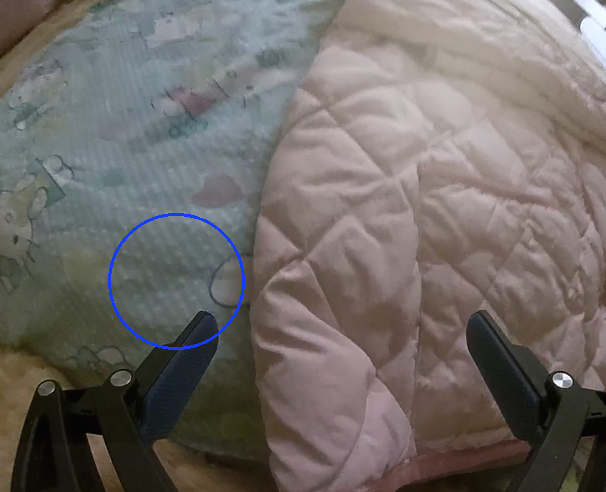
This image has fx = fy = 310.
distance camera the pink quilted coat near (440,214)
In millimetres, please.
162 millimetres.
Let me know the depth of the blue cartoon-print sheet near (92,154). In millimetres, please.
181 millimetres.
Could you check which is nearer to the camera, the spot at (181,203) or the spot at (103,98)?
The spot at (181,203).
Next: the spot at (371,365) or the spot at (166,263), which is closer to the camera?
The spot at (371,365).
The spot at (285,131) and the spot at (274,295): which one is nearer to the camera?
The spot at (274,295).
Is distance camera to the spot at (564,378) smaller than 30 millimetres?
Nope.
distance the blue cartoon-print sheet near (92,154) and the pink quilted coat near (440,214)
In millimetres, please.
243 millimetres.
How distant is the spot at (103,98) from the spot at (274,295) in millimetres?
235 millimetres.
